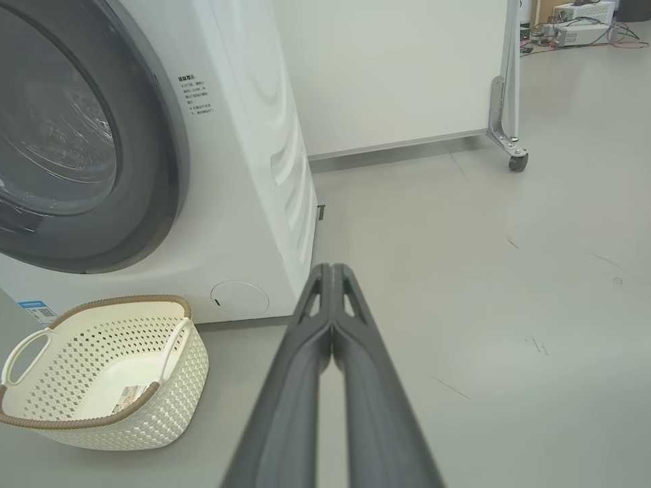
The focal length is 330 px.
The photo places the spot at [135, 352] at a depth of 66.0 cm.
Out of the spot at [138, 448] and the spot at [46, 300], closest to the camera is the spot at [138, 448].
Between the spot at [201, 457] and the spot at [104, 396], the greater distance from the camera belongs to the spot at [104, 396].
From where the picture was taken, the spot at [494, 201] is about 91.2 cm away.
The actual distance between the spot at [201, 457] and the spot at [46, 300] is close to 46.7 cm.
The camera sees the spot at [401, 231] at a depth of 87.9 cm.
